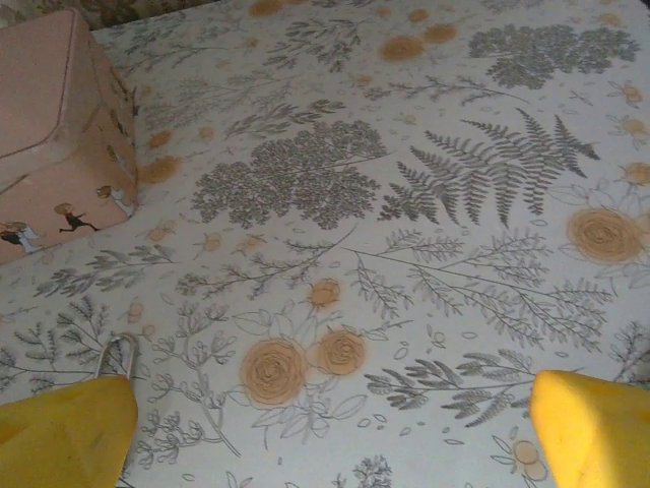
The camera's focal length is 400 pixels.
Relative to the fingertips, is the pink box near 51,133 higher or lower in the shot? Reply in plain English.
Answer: The pink box near 51,133 is higher in the shot.
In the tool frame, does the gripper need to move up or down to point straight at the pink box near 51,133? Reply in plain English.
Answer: In the gripper's frame, the vertical direction toward the pink box near 51,133 is up.
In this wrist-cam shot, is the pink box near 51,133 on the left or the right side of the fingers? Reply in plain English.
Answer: To bring the tool in line with the pink box near 51,133, nudge it left.
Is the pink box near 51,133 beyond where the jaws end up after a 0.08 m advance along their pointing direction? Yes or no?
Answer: Yes
